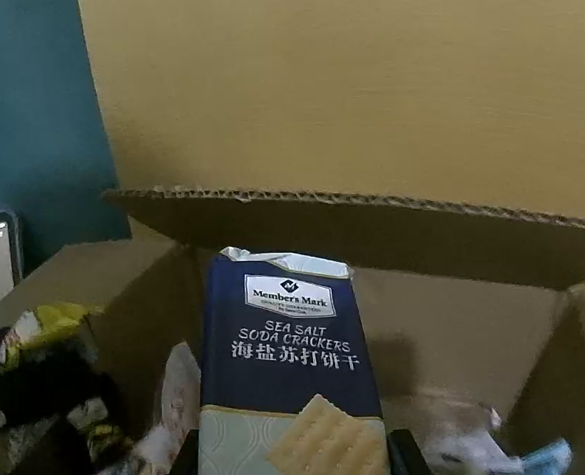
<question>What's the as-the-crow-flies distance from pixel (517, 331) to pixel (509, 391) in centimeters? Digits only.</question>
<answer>5.5</answer>
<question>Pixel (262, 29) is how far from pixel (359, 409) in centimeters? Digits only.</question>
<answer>19.1</answer>
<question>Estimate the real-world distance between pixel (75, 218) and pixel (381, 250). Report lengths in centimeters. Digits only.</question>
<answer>27.4</answer>
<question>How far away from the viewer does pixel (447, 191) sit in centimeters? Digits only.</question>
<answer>23.3</answer>
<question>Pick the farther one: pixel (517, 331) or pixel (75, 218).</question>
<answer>pixel (75, 218)</answer>
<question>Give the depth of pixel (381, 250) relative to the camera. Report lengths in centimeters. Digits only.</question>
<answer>23.7</answer>
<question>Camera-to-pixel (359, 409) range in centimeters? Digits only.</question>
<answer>11.1</answer>
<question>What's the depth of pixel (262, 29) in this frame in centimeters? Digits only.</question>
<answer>21.5</answer>
